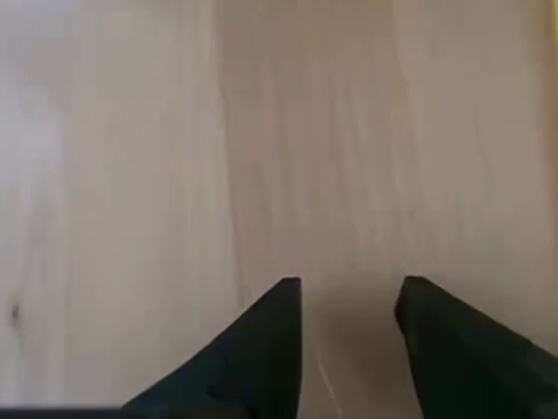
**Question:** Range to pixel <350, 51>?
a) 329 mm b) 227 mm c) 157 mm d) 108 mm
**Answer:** d

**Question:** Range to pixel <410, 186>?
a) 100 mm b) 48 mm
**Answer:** a

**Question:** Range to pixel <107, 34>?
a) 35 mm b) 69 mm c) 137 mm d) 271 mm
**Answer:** c

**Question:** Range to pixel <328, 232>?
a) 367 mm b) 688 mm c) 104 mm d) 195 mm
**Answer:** c

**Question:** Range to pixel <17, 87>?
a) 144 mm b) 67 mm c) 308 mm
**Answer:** a

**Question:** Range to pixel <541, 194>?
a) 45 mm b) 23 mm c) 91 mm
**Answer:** c

